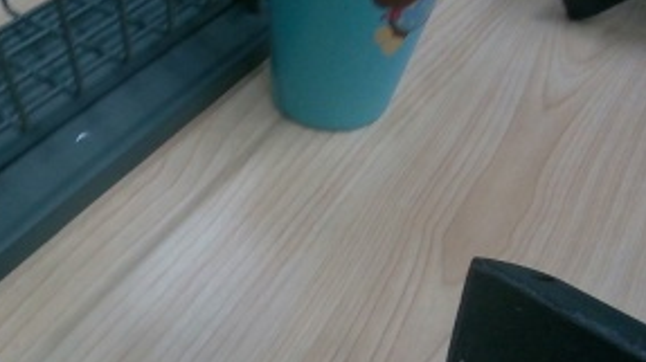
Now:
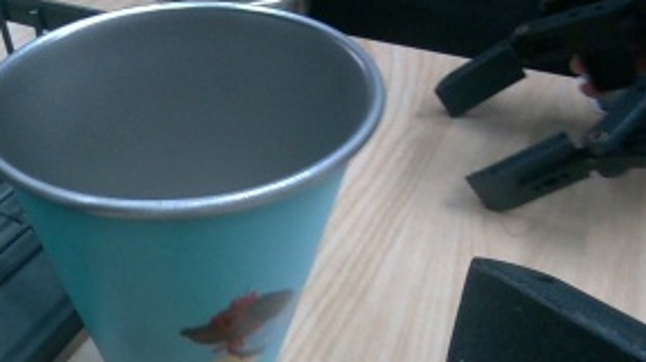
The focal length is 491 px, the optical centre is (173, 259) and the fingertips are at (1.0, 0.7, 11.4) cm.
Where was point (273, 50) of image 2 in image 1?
out of view
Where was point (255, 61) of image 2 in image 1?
out of view
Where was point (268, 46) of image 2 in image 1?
out of view
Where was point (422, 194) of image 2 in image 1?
[516, 8]
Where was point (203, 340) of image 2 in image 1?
[378, 1]
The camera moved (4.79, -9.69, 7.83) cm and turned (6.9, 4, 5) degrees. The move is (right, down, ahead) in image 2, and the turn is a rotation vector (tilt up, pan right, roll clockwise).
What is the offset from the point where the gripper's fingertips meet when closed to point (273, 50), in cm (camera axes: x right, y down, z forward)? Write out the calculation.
Match in image 1: out of view, so can't triangulate
Estimated depth ≈ 12.6 cm
Right of the camera = (x - centre x) · depth / focal length = (273 - 173) · 12.6 / 491 = 2.6 cm
Down from the camera = (y - centre y) · depth / focal length = (50 - 259) · 12.6 / 491 = -5.4 cm
From the fingertips = (right, down, depth) - fingertips = (2.6, -5.4, 12.6) - (1.0, 0.7, 11.4) = (1.6, -6.1, 1.2) cm
Would the fingertips close on that exact spot? no
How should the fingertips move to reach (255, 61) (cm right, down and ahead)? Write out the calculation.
Match in image 1: out of view, so can't triangulate
Estimated depth ≈ 13.1 cm
Right of the camera = (x - centre x) · depth / focal length = (255 - 173) · 13.1 / 491 = 2.2 cm
Down from the camera = (y - centre y) · depth / focal length = (61 - 259) · 13.1 / 491 = -5.3 cm
From the fingertips = (right, down, depth) - fingertips = (2.2, -5.3, 13.1) - (1.0, 0.7, 11.4) = (1.2, -6.0, 1.7) cm
Would the fingertips close on that exact spot? no
